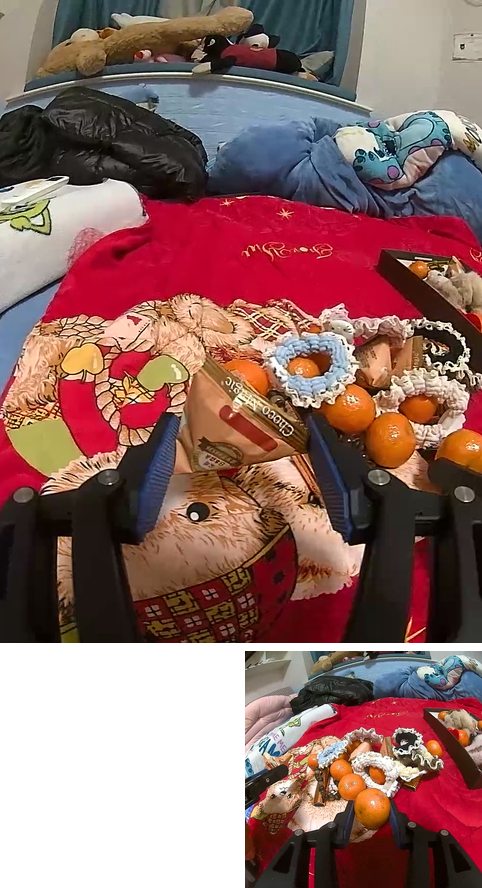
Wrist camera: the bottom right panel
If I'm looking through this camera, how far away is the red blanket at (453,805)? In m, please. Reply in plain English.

It's roughly 0.102 m from the lens.

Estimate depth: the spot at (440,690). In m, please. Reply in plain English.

Close to 0.443 m.

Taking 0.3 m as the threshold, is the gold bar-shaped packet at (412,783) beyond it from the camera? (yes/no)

no

